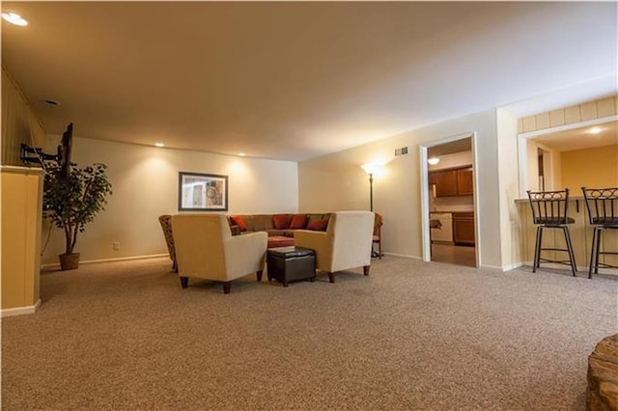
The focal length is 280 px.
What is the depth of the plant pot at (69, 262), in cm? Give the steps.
Edges: (58, 260), (79, 260)
True size: about 32.9 cm
Apparent size = 79 - 58 = 21 px
Distance = focal length * true size / apparent size = 280 * 32.9 / 21 = 438.7 cm
